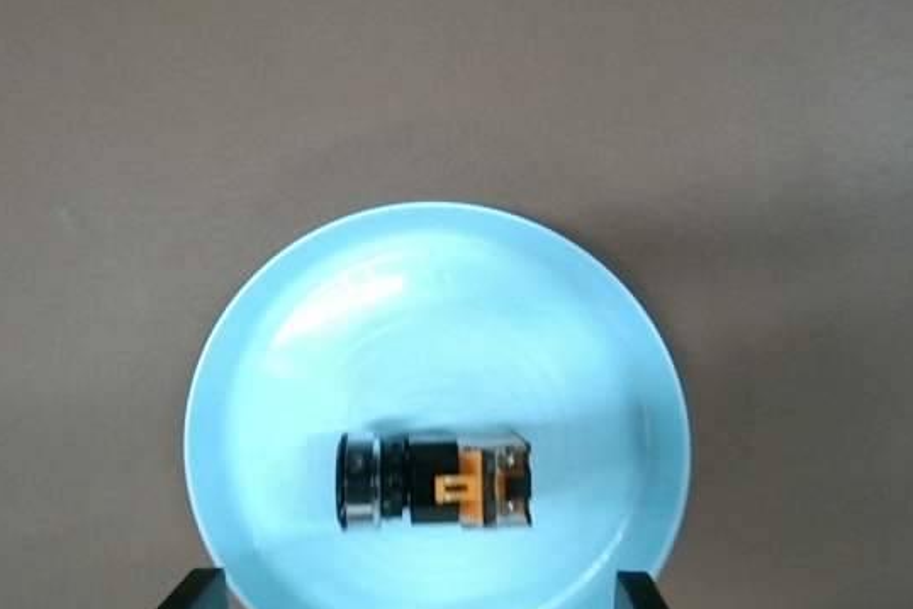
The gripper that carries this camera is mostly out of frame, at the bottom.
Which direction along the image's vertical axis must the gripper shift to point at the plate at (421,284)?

up

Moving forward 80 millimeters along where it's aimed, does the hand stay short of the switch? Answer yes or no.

no

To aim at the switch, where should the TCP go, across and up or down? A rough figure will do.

1 millimeter right; 16 millimeters up

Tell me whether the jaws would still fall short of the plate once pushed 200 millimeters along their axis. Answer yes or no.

no

